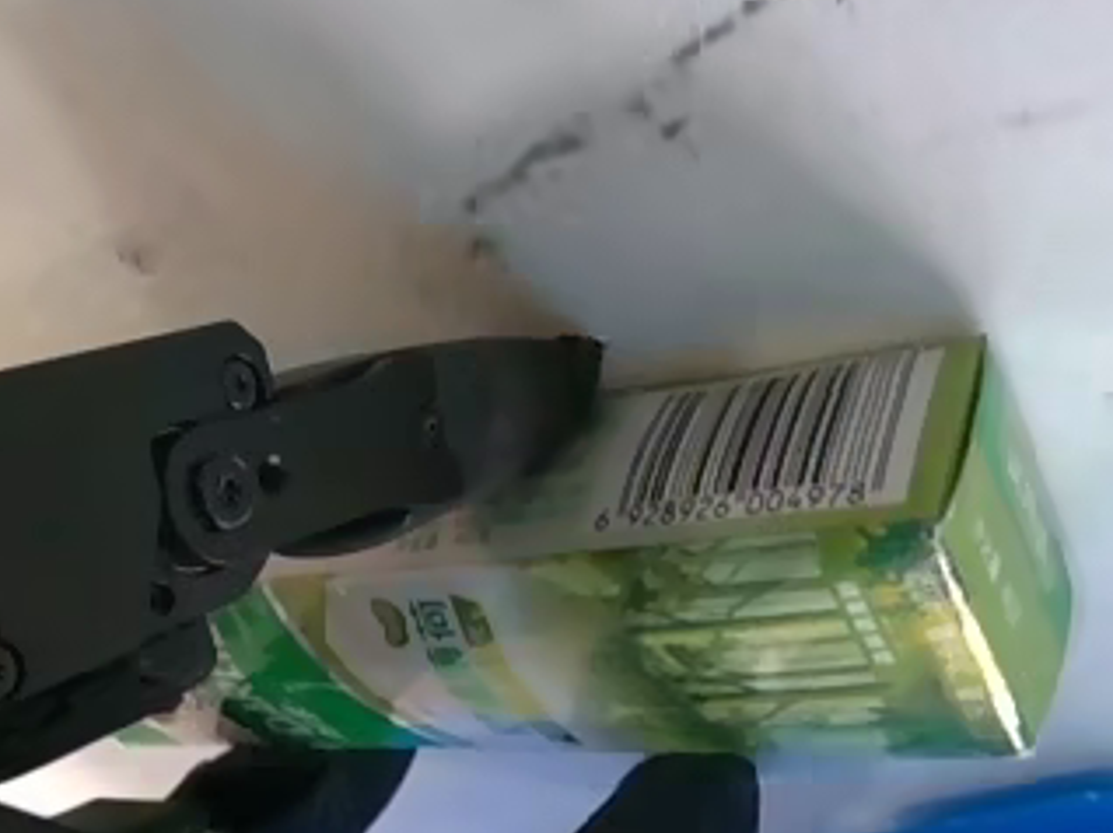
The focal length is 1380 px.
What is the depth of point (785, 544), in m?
0.13
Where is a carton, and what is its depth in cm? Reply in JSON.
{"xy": [785, 600], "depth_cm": 13.1}
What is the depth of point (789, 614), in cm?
13.2
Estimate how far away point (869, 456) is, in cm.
12.5
